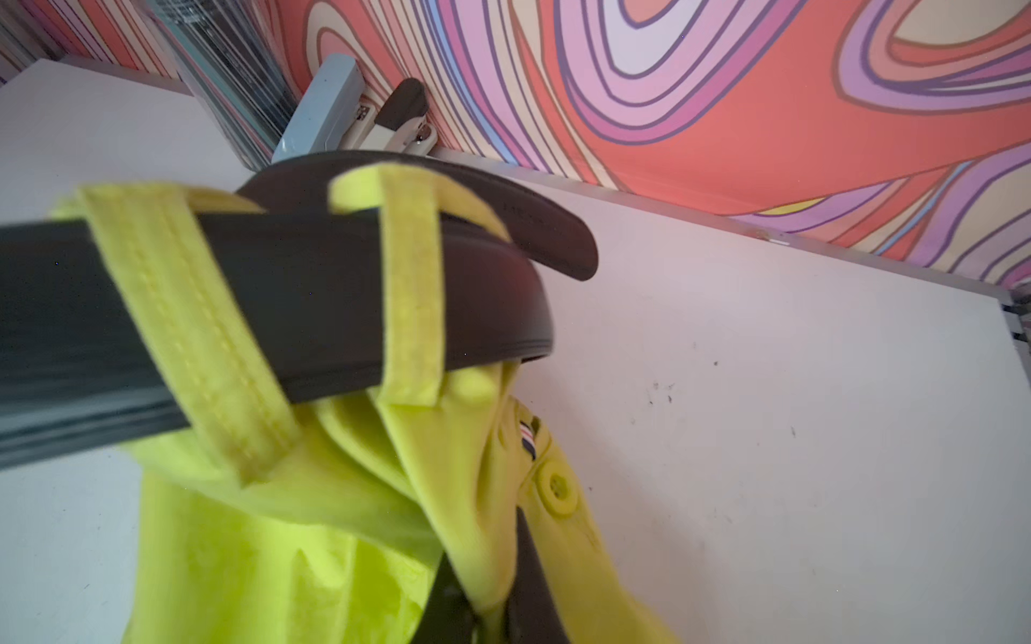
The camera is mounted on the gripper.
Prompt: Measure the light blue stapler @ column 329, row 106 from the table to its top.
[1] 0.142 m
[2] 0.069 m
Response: 2

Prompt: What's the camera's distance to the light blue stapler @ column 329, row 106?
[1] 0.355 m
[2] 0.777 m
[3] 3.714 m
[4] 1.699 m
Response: 1

